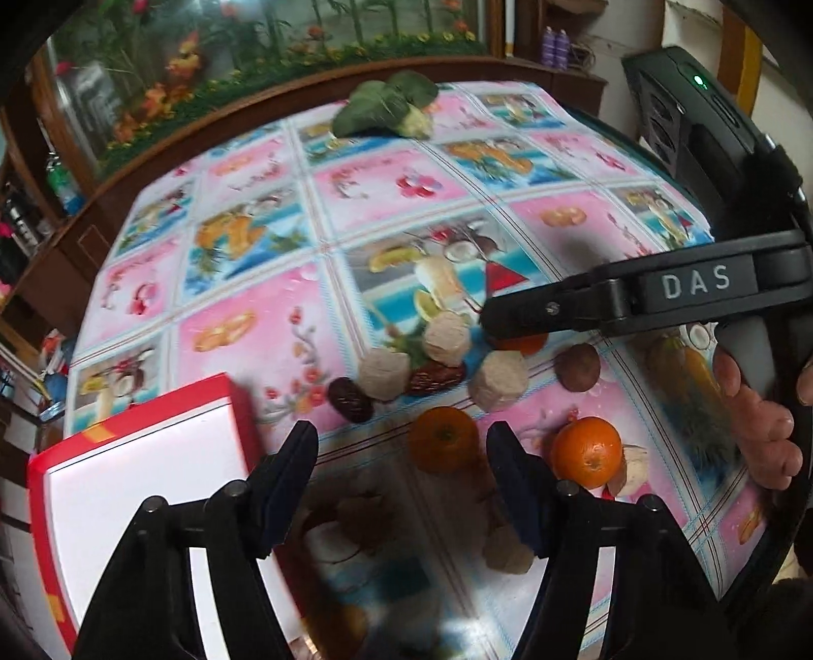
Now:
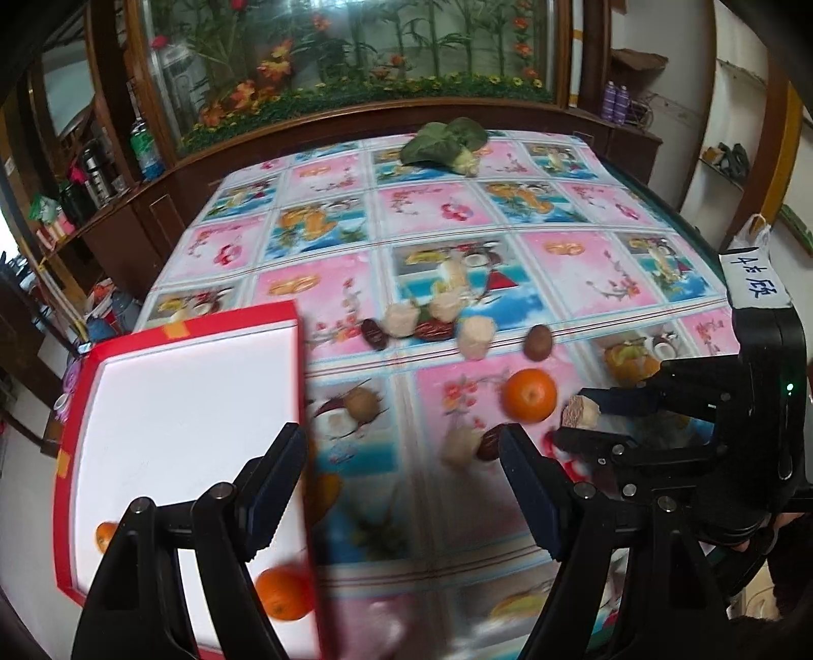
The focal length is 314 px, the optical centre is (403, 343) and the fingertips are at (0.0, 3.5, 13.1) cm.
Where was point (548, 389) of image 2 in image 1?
[612, 443]
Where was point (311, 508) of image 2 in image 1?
[339, 645]
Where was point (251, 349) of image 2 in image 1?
[185, 441]
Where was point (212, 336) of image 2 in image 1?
[137, 433]
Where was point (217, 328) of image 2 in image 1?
[140, 424]
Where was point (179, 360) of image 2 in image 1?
[113, 465]
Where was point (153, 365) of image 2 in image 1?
[92, 472]
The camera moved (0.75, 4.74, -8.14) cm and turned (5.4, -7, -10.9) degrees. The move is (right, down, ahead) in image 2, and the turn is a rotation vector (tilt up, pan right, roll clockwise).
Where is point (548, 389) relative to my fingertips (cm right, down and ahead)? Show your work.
Same point in image 1: (612, 443)
Lens distortion: too large to triangulate
Depth by eye ≈ 17.7 cm
Right of the camera ≈ 8.9 cm
Down from the camera ≈ 2.8 cm
Offset = (right, down, depth) - fingertips = (8.9, 2.8, 17.7) - (0.0, 3.5, 13.1) = (8.9, -0.7, 4.6) cm
Is that point where the fingertips would close? no
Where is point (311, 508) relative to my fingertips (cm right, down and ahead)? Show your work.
Same point in image 1: (339, 645)
Lens distortion: too large to triangulate
Depth by eye ≈ 16.3 cm
Right of the camera ≈ -5.5 cm
Down from the camera ≈ 9.9 cm
Offset = (right, down, depth) - fingertips = (-5.5, 9.9, 16.3) - (0.0, 3.5, 13.1) = (-5.5, 6.4, 3.2) cm
Is that point where the fingertips would close? no
